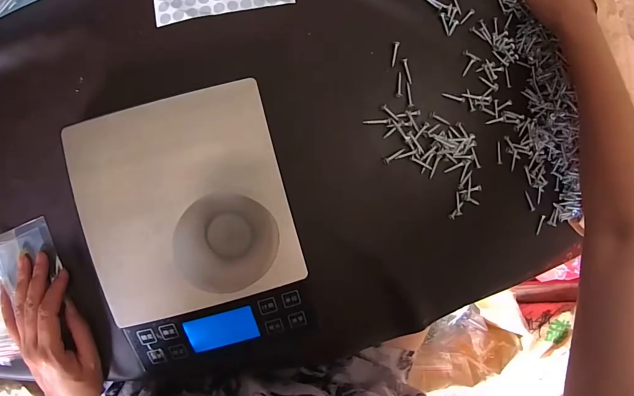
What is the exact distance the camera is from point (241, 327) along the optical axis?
300 mm

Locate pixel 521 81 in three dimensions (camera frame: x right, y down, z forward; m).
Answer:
(0.237, -0.129, 0.379)

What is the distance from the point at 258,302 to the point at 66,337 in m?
0.171

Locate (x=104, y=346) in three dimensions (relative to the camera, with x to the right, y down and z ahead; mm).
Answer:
(-188, 138, 285)

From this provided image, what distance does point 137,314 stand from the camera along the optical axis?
261mm

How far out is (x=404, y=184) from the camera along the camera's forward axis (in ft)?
1.133

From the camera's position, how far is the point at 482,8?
1.184 ft

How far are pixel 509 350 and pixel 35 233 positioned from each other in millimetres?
696

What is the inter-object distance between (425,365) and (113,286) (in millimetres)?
493

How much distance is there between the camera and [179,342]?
287 mm

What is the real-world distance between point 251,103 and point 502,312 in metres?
0.554

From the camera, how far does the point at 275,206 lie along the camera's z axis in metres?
0.279

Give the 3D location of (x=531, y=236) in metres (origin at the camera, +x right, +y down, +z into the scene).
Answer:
(0.246, 0.051, 0.390)

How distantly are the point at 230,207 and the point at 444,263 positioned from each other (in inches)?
8.53

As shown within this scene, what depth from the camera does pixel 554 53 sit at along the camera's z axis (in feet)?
1.192

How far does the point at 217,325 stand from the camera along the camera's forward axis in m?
0.296

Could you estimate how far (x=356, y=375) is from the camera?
0.398m
